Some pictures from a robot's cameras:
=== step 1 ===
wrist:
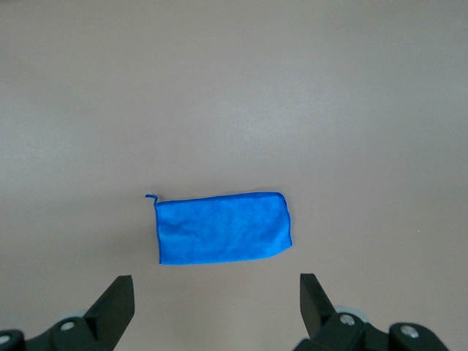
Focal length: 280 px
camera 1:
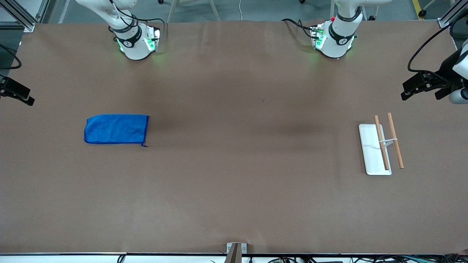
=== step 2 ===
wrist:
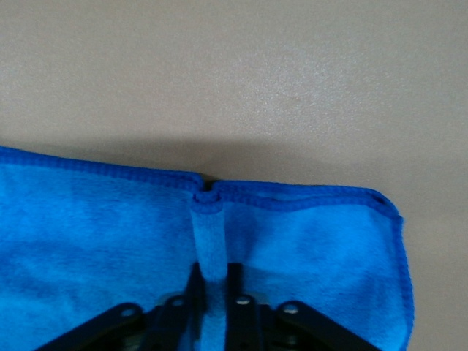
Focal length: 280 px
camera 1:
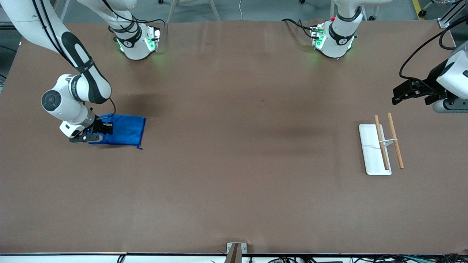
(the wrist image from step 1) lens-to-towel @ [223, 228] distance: 0.632 meters
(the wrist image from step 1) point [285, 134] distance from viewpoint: 0.613 meters
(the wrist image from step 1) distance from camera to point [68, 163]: 0.614 meters
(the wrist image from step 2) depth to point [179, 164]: 0.141 meters
